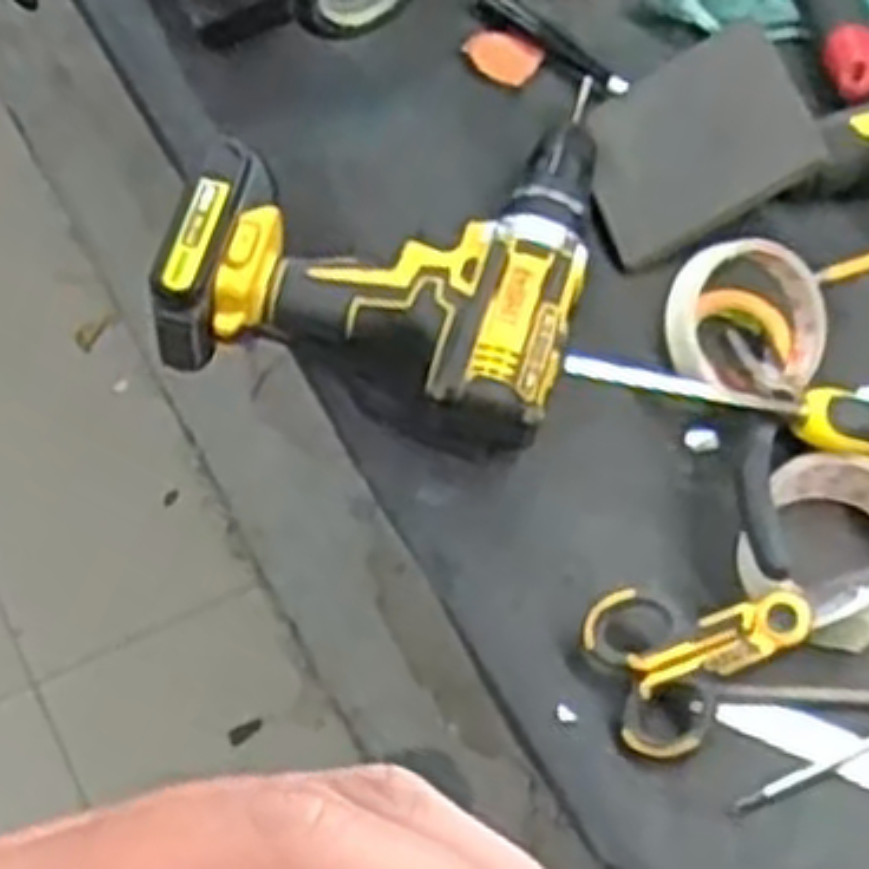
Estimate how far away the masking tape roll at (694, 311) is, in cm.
82.7
